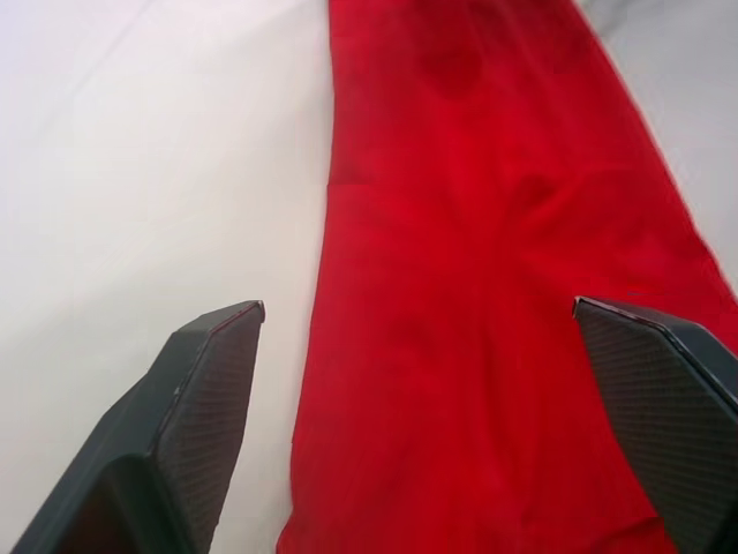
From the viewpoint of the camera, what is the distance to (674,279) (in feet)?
0.556

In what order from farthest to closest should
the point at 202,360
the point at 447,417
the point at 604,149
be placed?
the point at 604,149, the point at 447,417, the point at 202,360

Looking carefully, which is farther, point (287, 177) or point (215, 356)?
point (287, 177)

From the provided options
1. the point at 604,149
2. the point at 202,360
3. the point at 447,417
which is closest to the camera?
the point at 202,360

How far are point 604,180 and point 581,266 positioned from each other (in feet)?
0.144

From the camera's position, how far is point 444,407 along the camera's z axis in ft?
0.475

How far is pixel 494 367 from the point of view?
152 mm

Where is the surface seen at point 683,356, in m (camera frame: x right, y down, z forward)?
(0.046, 0.012, 0.066)

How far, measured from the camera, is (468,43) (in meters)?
0.249

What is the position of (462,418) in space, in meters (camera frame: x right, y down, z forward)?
(0.030, 0.045, 0.143)

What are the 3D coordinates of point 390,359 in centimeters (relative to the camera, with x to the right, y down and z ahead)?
(0.7, 2.8, 15.5)

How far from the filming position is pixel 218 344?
7.4 centimetres

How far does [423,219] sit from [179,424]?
0.142 metres

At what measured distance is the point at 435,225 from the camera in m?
0.186

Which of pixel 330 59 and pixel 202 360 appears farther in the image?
pixel 330 59

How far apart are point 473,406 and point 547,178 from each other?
0.106 metres

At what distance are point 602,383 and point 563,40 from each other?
0.751 ft

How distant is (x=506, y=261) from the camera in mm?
177

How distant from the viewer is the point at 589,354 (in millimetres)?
93

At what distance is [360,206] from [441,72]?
99 mm

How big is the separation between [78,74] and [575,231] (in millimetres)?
279

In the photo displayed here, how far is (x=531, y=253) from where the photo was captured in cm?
17.8

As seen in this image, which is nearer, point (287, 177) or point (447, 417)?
point (447, 417)
